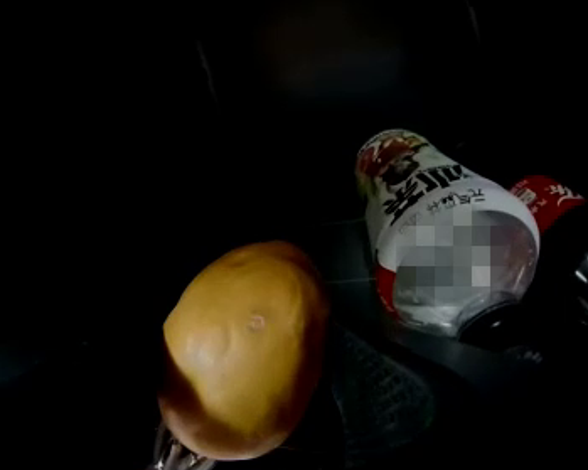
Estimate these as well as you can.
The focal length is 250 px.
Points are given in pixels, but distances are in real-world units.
1. Can you measure the spot at pixel (415,287) to the spot at pixel (258,421)?
Approx. 83 millimetres
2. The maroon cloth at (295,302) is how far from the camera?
No maroon cloth in view, so I can't say.
3. Estimate the camera's range to the labelled cup at (445,238).
Approx. 107 millimetres
